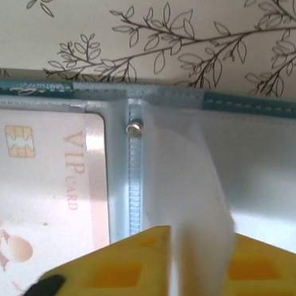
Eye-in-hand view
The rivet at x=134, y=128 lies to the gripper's left.
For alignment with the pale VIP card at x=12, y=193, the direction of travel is left.
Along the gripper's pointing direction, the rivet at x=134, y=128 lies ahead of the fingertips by 2.3 centimeters.
